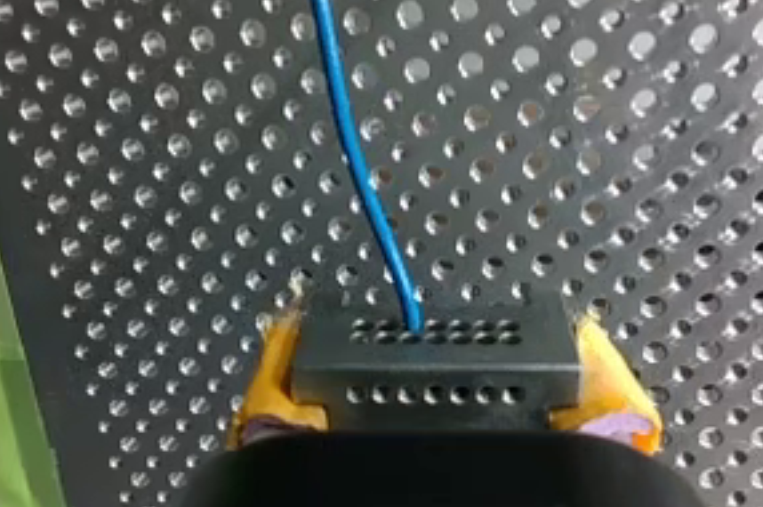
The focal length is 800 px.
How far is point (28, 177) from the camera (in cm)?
33.8
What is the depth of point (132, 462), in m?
0.384
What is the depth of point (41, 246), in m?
0.349
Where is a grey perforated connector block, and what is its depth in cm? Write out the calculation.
Position in the image: (470, 374)
Edges: (294, 361), (577, 361)
Apparent size = 577 − 294 = 283 px
Actual size ≈ 4.0 cm
Depth = focal length × actual size / apparent size = 800 × 4.0 / 283 = 11.3 cm
